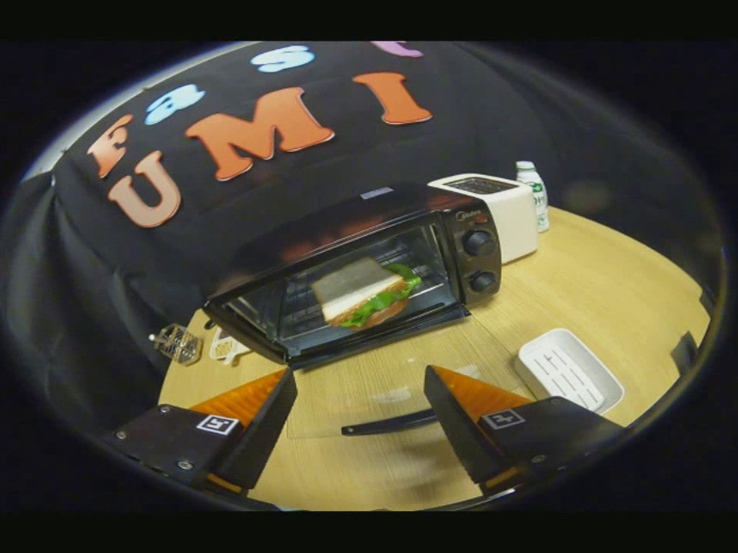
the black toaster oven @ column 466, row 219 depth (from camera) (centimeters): 22
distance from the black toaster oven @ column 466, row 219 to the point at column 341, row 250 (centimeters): 14
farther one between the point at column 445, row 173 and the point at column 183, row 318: point at column 183, row 318
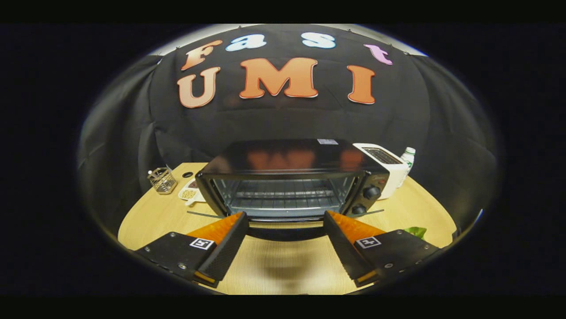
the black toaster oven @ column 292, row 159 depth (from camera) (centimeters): 21
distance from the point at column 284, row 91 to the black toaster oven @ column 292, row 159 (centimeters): 52
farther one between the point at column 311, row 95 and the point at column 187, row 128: point at column 187, row 128
